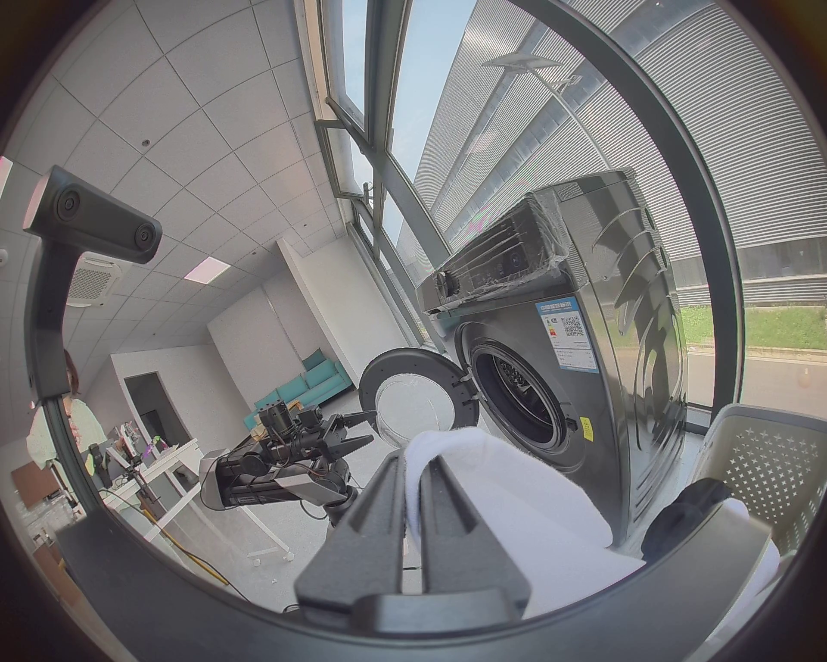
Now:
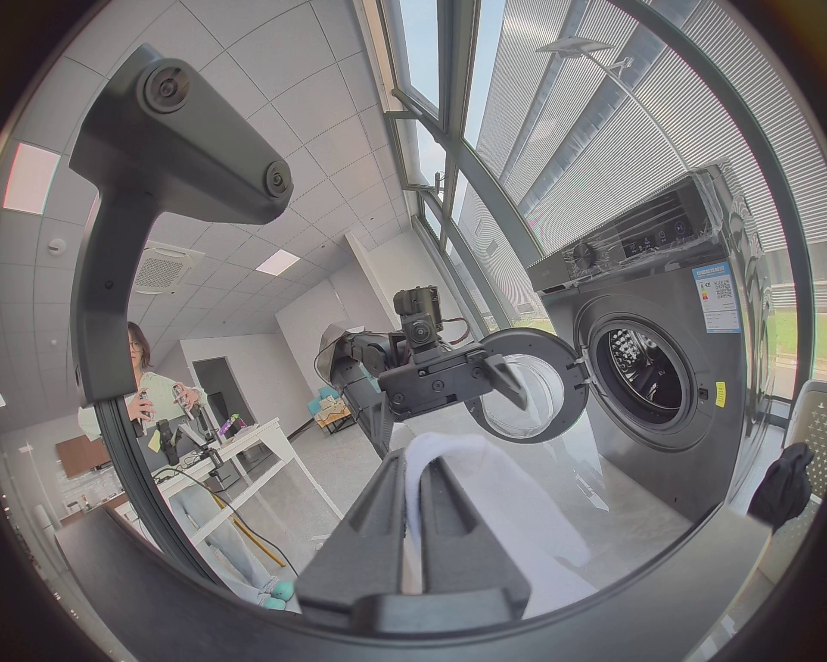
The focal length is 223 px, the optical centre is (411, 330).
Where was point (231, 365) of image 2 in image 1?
[163, 380]
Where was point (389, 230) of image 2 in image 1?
[323, 237]
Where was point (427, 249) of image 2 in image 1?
[362, 257]
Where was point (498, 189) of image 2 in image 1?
[418, 203]
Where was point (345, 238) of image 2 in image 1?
[277, 245]
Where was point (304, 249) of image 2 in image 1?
[234, 256]
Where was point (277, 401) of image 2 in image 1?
[212, 417]
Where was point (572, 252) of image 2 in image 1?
[436, 279]
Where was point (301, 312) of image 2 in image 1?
[234, 322]
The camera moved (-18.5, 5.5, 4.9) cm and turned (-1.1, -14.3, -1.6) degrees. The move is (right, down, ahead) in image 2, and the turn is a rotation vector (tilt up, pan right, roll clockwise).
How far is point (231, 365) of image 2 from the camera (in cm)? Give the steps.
In image 1: (163, 380)
Lens distortion: too large to triangulate
Depth ≈ 417.9 cm
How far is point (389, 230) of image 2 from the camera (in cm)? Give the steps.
In image 1: (323, 237)
Lens distortion: small
Corrected for the turn = (323, 237) rotated by (1.1, 14.3, 1.6) degrees = (385, 236)
Disparity in y = 236 − 230 = 6 px, too small to triangulate
Depth ≈ 426.7 cm
